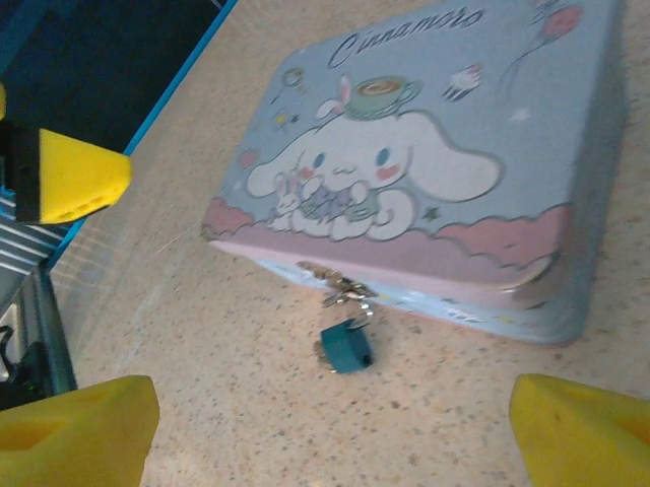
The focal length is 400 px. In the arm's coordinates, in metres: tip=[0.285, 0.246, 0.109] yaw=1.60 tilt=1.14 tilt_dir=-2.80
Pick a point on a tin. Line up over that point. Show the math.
Tin: at (528, 152)
Where the gripper would land: (471, 442)
Offset right in the image ≈ 0.057 m
Offset up in the image ≈ 0.066 m
Image right, in the arm's axes = (cos(yaw), sin(yaw)) = (cos(1.60), sin(1.60)) = (-0.029, 1.000)
Image up, in the arm's axes = (-sin(yaw), cos(yaw)) = (-1.000, -0.029)
Move = offset right * image right + offset up * image up = 0.057 * (-0.029, 1.000) + 0.066 * (-1.000, -0.029) = (-0.068, 0.055) m
New position = tip + move = (0.285, 0.246) + (-0.068, 0.055) = (0.217, 0.301) m
Length of the move = sqrt((-0.068)^2 + 0.055^2) = 0.087 m
Already lined up (within 0.02 m)? 0.087 >= 0.02, so no
